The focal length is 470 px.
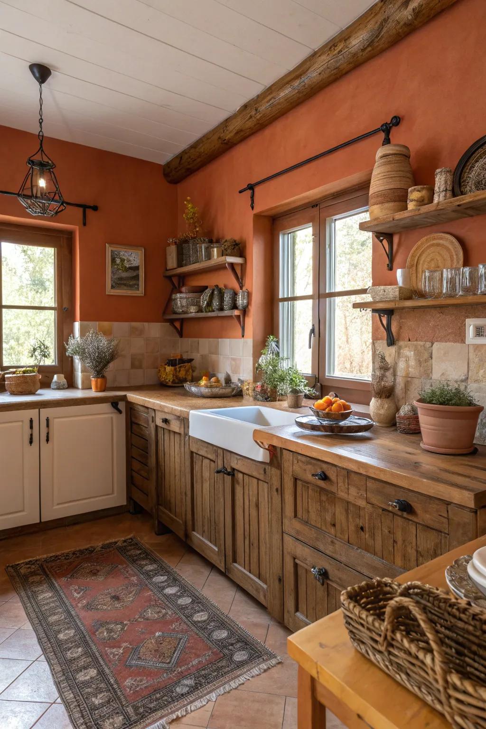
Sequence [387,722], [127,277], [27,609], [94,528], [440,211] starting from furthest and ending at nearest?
[127,277] > [94,528] > [27,609] > [440,211] > [387,722]

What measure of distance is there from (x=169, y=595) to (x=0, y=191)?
9.72ft

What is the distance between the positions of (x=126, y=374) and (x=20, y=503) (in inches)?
51.8

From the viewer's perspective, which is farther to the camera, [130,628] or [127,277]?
[127,277]

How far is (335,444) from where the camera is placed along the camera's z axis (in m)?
1.76

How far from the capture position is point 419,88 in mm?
2080

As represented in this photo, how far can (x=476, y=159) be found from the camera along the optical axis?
1817 millimetres

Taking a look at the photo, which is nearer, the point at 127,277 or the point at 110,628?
the point at 110,628

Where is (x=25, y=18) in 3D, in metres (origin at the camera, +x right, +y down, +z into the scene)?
(-1.06, -1.68, 2.27)

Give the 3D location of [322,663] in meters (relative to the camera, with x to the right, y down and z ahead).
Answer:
(0.12, 0.44, 0.69)

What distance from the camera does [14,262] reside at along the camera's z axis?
3.62 meters

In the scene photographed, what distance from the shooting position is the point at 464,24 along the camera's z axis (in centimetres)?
189

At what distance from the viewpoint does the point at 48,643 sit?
6.52 ft

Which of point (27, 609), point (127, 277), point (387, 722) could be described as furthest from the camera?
point (127, 277)

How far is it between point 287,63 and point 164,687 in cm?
305

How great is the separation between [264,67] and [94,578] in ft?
9.84

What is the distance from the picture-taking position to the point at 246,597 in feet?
7.64

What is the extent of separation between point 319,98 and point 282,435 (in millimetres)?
1943

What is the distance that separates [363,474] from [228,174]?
2.67 m

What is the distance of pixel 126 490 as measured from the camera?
3.49 meters

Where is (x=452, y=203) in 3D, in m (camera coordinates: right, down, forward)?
(0.79, -0.60, 1.75)

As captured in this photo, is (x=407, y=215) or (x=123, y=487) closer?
(x=407, y=215)

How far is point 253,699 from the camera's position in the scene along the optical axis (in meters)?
1.67
